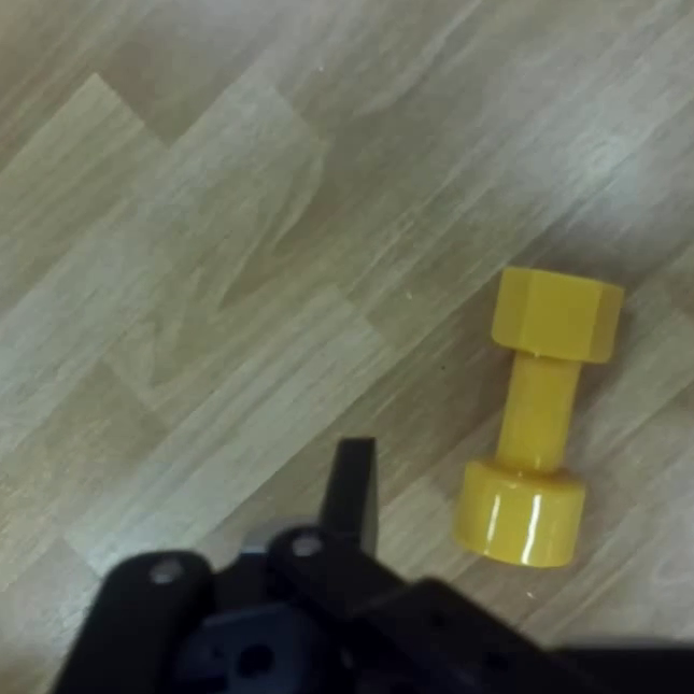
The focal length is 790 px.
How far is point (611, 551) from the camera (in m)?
0.21
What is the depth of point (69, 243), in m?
0.21
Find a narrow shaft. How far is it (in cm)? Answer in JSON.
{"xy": [540, 398], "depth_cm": 18.5}
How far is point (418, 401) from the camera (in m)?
0.21
